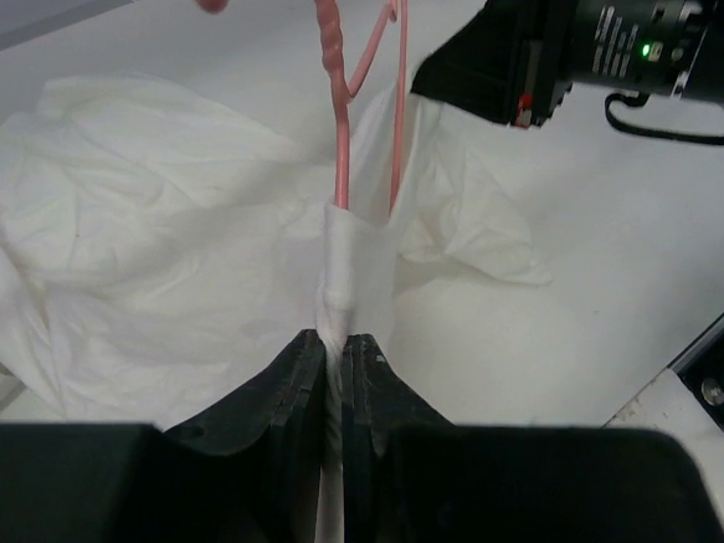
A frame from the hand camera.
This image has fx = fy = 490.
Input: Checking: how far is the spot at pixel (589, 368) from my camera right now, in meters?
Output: Close to 0.523 meters.
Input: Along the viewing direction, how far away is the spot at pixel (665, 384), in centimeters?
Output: Somewhere near 53.1 centimeters.
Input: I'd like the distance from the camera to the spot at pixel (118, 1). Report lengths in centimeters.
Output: Somewhere near 57.9 centimeters.
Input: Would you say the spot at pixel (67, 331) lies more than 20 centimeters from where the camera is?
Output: yes
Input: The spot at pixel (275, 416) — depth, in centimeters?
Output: Maybe 8.0 centimeters.
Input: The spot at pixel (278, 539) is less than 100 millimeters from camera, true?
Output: yes
